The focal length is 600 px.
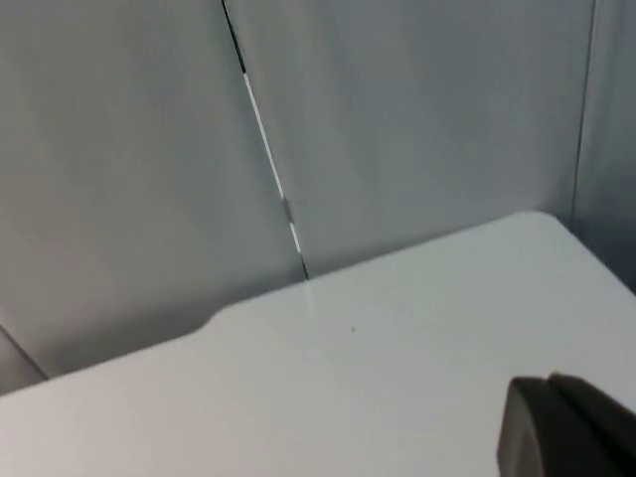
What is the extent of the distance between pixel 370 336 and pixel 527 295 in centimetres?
20.4

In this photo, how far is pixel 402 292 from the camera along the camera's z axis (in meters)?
0.813

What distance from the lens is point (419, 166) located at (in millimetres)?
799

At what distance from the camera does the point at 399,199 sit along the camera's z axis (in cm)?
82.9

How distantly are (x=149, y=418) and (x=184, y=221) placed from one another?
24.7cm

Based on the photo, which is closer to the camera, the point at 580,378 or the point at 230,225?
the point at 580,378

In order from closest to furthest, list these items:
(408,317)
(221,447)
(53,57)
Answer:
(53,57)
(221,447)
(408,317)

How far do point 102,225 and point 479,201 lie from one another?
50.9cm

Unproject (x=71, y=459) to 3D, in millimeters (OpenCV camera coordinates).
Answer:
(-286, 238, 712)

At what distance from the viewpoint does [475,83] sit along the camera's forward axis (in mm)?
728

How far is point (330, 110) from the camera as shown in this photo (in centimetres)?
71.4

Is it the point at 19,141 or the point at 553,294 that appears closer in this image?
the point at 19,141

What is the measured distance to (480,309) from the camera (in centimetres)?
76.6

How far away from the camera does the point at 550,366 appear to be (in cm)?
68.4

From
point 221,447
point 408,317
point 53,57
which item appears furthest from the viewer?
point 408,317

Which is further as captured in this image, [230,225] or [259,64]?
[230,225]

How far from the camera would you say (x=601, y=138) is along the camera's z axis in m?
0.821

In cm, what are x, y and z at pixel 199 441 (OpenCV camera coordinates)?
(-13.5, 21.3, 69.7)

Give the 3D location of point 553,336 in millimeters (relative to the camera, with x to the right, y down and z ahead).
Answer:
(276, 94, 714)

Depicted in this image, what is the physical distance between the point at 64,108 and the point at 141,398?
35.7 cm

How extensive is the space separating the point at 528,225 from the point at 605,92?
0.650ft

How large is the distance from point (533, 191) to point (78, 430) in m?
0.682

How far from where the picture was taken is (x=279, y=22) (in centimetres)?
62.8
